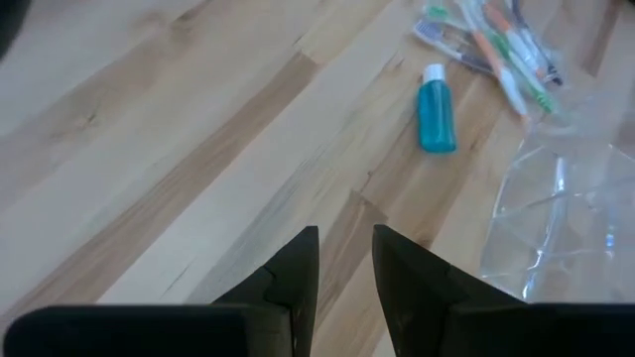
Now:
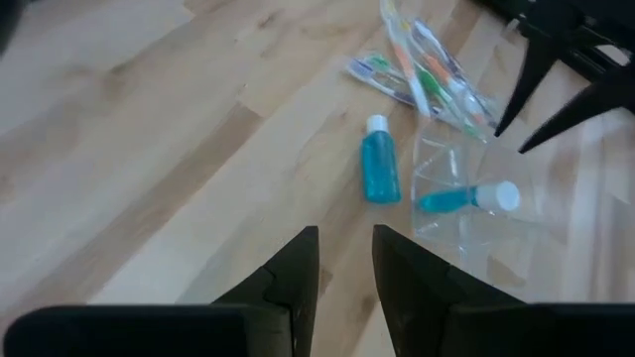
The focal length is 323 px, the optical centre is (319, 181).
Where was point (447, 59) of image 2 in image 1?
[511, 6]
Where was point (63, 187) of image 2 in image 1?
[144, 124]
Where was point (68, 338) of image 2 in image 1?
on the gripper
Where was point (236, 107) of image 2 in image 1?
[295, 54]
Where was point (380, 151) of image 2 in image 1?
[436, 100]
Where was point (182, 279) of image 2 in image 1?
[249, 210]
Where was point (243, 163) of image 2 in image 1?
[303, 108]
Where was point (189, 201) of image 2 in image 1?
[254, 141]
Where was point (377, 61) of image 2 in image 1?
[435, 11]
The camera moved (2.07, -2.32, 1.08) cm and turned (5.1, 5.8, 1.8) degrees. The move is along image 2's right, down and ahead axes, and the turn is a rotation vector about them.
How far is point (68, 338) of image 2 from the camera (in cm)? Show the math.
In image 1: it moves with the camera, so can't triangulate
Depth by eye ≈ 3.5 cm
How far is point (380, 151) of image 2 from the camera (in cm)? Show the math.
In image 1: (436, 100)
Lens distortion: small
Without the rotation = (436, 100) rotated by (-5.1, -5.8, -1.8) degrees = (396, 129)
Disparity in y = 129 - 151 = -22 px
Pixels from centre = 129 - 181 = -52 px
Depth = (focal length * move down - pixels from centre * move ahead) / disparity = (323 * (-2.32) - (-52) * 1.08) / (-22) = (-749.36 - (-56.16)) / (-22) = -693.2 / (-22) = 31.5 cm
